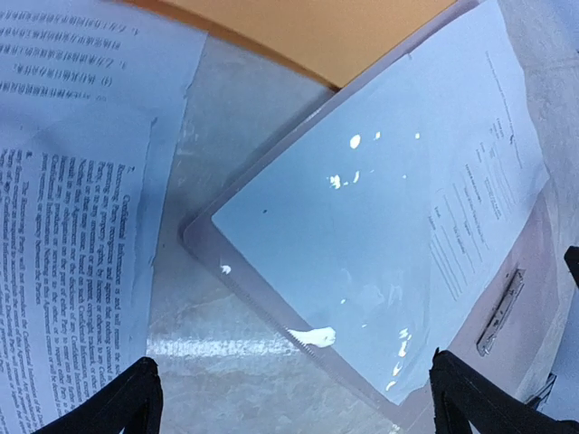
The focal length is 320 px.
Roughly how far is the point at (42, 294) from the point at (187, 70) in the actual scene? 4.8 inches
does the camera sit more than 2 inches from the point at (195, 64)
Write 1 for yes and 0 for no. 1
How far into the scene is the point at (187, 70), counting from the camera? 5.2 inches
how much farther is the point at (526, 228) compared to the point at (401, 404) 2.6 inches
